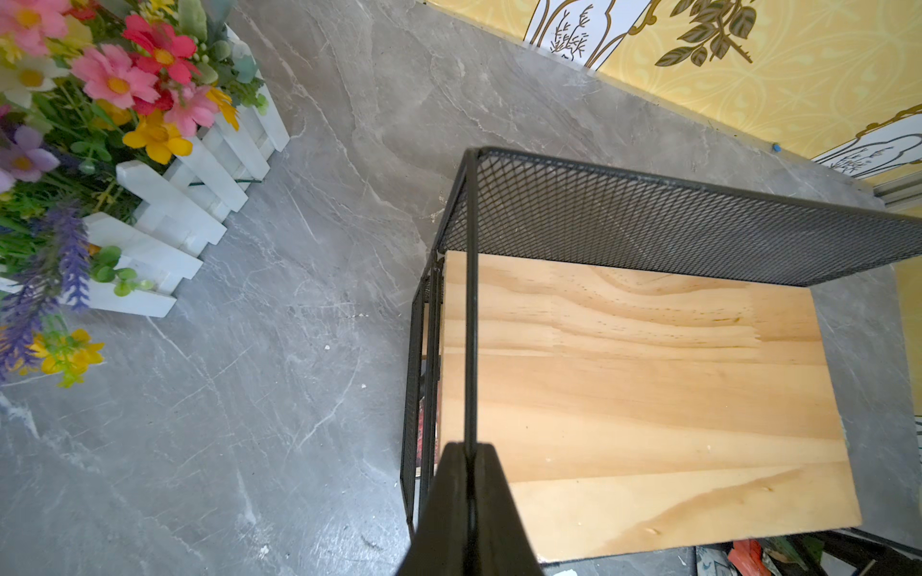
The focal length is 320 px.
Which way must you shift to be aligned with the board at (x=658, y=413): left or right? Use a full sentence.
For alignment with the board at (x=658, y=413), the direction of travel is right.
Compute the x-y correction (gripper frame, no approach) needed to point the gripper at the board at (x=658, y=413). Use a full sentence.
The in-plane displacement from the gripper axis to the board at (x=658, y=413) amounts to 11.6 cm to the right and 6.5 cm down.
